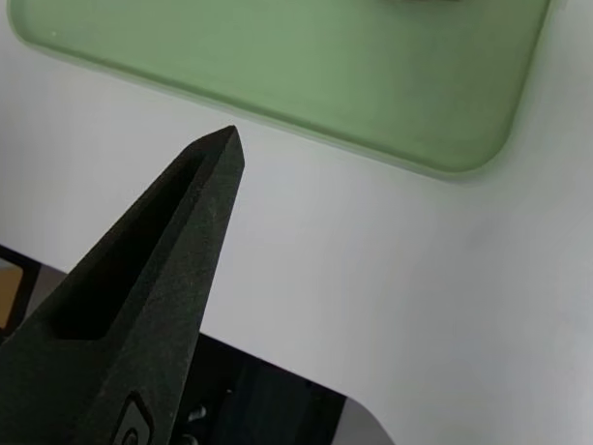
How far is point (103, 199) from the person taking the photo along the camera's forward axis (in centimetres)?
46.7

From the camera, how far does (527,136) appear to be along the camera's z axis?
13.27 inches

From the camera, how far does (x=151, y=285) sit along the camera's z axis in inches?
3.58

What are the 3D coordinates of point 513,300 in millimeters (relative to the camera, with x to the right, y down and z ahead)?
(121, 44, 340)

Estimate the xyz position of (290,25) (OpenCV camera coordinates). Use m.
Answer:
(-0.003, -0.126, 0.403)

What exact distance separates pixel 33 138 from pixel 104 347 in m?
0.45

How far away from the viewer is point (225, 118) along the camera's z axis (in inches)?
16.75

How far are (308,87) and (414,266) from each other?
0.13 meters

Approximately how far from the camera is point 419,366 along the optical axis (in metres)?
0.36

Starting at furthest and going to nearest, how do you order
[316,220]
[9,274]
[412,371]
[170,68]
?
[9,274] > [170,68] > [316,220] > [412,371]

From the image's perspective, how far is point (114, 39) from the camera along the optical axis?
0.47 m

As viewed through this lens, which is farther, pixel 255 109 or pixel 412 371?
pixel 255 109

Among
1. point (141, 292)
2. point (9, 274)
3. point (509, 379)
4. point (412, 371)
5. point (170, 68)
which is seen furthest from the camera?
point (9, 274)

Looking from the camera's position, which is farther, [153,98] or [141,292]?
[153,98]

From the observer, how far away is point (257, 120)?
0.41 meters

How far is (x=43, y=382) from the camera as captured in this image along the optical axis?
7.9cm

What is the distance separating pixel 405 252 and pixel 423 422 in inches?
3.86

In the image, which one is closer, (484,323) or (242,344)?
(484,323)

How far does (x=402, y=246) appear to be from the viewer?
369 mm

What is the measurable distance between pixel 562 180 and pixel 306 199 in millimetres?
156

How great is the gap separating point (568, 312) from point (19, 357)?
0.30 m

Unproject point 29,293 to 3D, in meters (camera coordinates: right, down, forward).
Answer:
(-0.241, 0.064, 0.647)

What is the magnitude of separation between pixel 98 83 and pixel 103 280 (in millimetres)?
408
